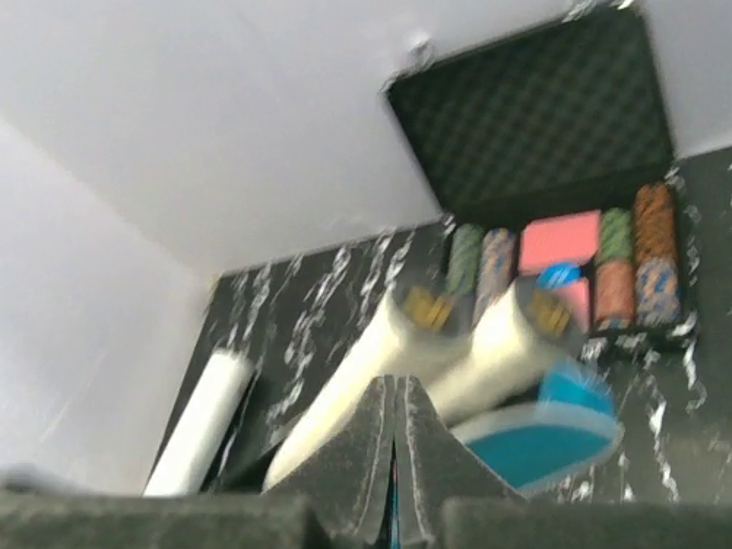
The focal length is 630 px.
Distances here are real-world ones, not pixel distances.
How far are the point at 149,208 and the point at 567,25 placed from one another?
0.699m

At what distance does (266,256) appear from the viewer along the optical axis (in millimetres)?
1096

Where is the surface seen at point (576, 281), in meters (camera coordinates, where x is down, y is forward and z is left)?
(0.008, 0.705, -0.239)

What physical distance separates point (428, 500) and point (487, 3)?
694mm

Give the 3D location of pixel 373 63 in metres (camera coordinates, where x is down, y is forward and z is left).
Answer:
(-0.252, 0.770, -0.010)

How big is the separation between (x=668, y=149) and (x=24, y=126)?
864 mm

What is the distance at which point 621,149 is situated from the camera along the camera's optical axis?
720 millimetres

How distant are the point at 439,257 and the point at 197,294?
1.604 feet

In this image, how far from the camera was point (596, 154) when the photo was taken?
0.735 meters

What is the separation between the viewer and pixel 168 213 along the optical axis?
1.052 m

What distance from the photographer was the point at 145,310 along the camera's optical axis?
1.069m

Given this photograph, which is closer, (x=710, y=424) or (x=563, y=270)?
(x=710, y=424)

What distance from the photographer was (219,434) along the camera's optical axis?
2.867ft

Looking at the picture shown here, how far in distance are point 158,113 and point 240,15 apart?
0.207 metres

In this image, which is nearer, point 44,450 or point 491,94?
point 491,94

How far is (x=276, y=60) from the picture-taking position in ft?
2.602

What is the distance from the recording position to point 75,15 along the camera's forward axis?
0.790 m

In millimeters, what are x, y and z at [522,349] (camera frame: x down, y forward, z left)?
(21, 177, -45)

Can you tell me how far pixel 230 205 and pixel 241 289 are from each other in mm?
158

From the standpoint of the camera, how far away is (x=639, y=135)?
703 mm

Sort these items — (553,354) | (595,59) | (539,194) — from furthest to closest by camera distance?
(539,194)
(595,59)
(553,354)

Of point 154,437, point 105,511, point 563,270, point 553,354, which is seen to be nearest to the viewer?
point 105,511

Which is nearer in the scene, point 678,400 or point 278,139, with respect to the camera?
point 678,400
